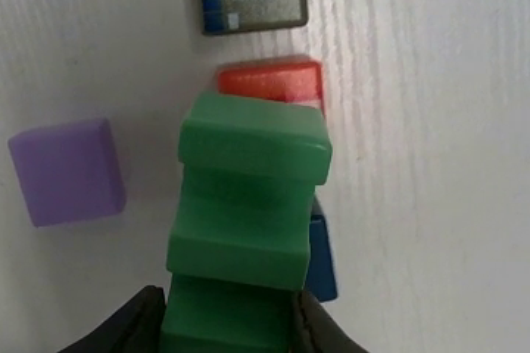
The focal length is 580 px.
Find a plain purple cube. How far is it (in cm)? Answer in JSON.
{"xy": [65, 163], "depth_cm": 18.2}
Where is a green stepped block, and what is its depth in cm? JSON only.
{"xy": [218, 325], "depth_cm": 13.4}
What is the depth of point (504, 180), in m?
0.204
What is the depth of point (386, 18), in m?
0.183
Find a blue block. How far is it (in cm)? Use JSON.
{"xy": [320, 277], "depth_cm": 18.3}
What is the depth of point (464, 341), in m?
0.228
